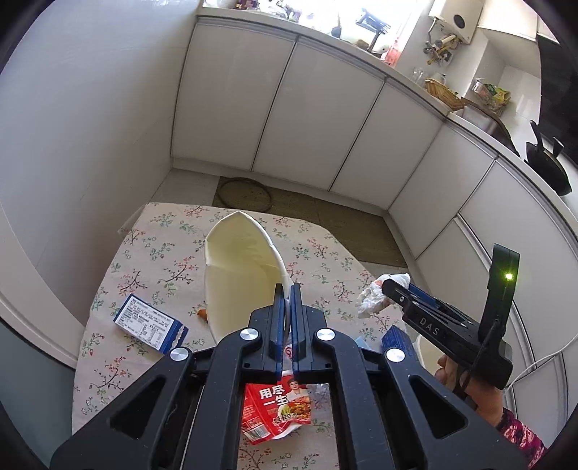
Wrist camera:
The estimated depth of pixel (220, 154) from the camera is 36.1 inches.
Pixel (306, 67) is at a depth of 26.4 inches.
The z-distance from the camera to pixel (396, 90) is 28.8 inches.
